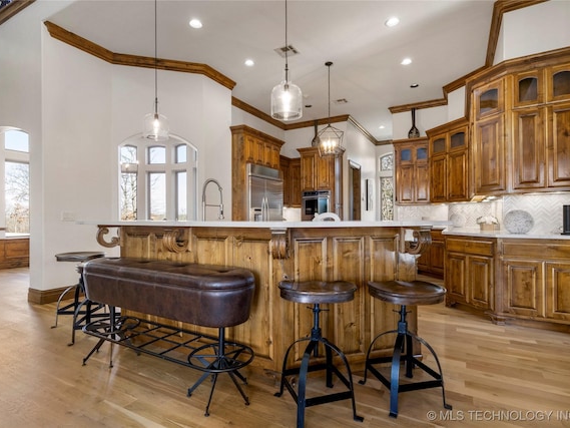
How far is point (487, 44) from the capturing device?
14.1 feet

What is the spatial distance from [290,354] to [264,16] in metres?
3.75

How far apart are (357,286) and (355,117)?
6034mm

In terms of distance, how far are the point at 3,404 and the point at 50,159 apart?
3.12 meters

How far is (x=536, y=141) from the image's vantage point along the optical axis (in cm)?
325

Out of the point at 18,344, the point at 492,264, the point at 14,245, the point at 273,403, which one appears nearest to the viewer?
the point at 273,403

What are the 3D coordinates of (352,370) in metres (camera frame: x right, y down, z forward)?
(0.48, 1.12, 2.20)

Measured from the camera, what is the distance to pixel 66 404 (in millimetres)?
1864

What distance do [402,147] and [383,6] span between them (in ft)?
11.3

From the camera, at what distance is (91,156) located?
4.49 meters

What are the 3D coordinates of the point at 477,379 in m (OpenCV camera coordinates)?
(1.32, 1.14, 2.11)

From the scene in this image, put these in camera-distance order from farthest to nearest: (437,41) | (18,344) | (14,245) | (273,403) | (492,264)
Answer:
1. (14,245)
2. (437,41)
3. (492,264)
4. (18,344)
5. (273,403)

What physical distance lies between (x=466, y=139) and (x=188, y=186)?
5.75m

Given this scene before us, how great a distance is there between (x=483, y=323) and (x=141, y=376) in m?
3.30

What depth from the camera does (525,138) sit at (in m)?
3.31

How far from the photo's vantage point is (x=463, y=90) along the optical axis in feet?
17.7

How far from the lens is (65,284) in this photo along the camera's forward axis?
14.0 ft

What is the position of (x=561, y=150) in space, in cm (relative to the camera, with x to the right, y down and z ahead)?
(285, -65, 315)

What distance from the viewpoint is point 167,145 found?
302 inches

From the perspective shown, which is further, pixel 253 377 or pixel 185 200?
pixel 185 200

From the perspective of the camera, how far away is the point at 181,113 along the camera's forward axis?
16.3 feet

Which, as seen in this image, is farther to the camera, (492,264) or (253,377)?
(492,264)

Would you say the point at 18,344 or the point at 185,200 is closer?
the point at 18,344
